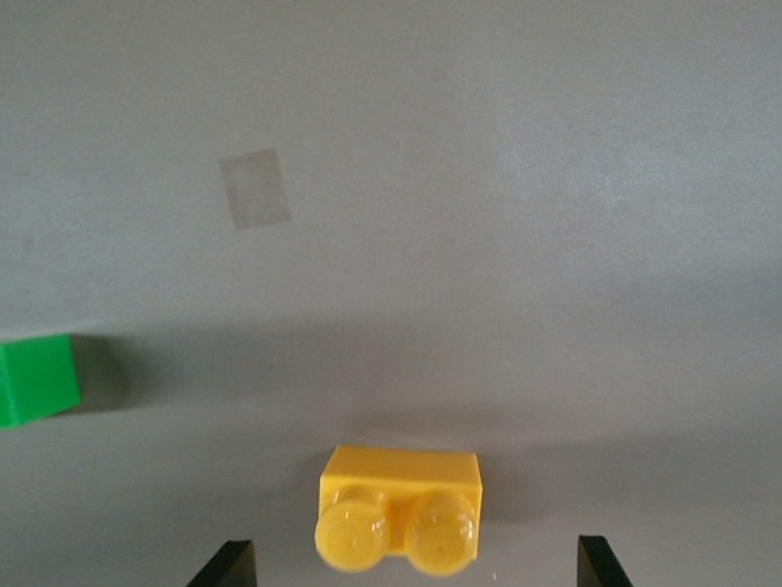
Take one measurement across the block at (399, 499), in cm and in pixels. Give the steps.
True span ≈ 4.5 cm
Edge pixels: (396, 555), (402, 450)
Span in the image = √((402 − 396)² + (555 − 450)²) = 105 px
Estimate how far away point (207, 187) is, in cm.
22.2
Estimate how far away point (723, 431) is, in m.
0.247
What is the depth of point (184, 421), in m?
0.234
